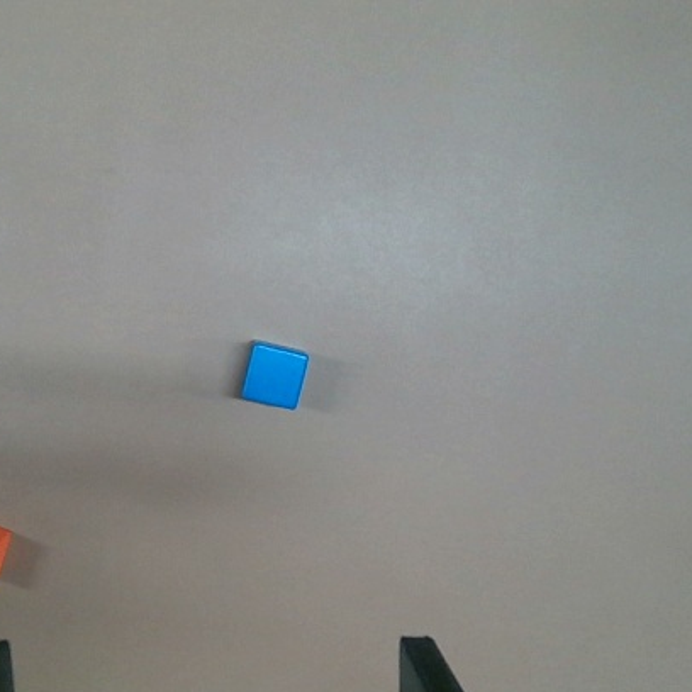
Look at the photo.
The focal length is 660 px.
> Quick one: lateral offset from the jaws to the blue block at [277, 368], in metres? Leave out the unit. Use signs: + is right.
+0.038
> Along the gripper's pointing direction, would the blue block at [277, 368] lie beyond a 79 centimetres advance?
No
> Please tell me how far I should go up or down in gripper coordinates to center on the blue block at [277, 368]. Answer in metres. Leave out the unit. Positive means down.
-0.047
